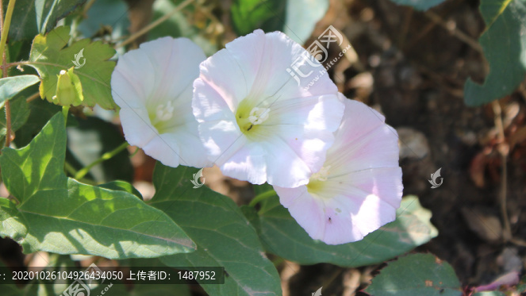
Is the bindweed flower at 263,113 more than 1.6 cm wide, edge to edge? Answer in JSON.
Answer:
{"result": true}
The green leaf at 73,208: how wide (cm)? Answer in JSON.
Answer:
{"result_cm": 3.1}
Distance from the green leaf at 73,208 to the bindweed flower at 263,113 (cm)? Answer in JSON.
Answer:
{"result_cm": 5.0}
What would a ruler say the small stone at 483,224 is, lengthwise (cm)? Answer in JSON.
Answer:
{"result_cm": 1.6}
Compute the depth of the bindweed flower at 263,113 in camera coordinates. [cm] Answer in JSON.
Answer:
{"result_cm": 18.3}
